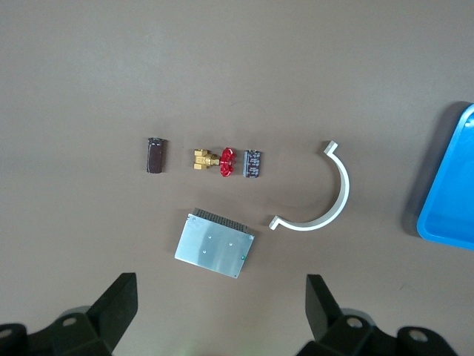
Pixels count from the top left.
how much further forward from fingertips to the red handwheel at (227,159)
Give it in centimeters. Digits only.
34.3
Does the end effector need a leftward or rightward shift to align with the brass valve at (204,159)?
left
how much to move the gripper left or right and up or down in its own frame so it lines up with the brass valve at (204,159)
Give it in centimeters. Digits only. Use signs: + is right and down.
(-5.2, -6.9)
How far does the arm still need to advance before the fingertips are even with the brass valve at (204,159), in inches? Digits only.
14.2
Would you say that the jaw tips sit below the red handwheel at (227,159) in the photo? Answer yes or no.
Yes
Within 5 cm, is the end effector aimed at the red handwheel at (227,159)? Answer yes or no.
No
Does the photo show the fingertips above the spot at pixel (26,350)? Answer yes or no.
Yes
